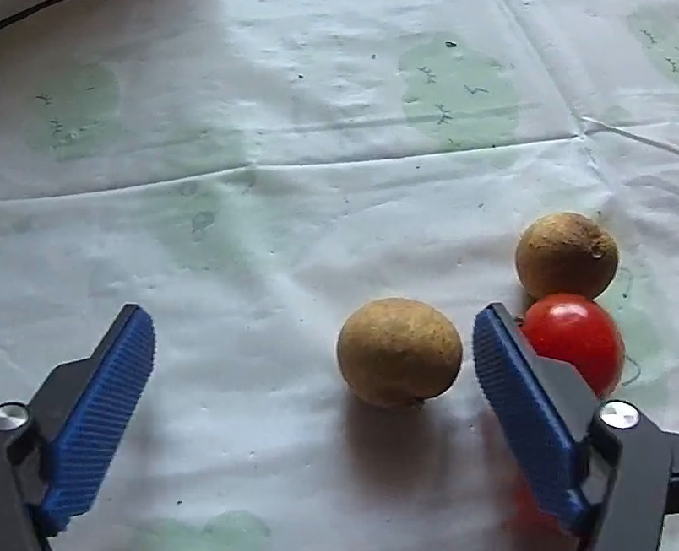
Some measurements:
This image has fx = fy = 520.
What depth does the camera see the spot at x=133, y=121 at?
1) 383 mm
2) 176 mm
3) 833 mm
2) 176 mm
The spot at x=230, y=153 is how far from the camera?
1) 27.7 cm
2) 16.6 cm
2) 16.6 cm
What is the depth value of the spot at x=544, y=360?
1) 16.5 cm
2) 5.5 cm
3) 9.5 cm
3) 9.5 cm
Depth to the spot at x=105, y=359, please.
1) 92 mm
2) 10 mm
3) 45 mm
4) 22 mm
1) 92 mm
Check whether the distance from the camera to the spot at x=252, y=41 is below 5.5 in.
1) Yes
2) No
2) No
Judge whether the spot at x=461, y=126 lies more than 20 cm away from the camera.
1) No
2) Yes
1) No
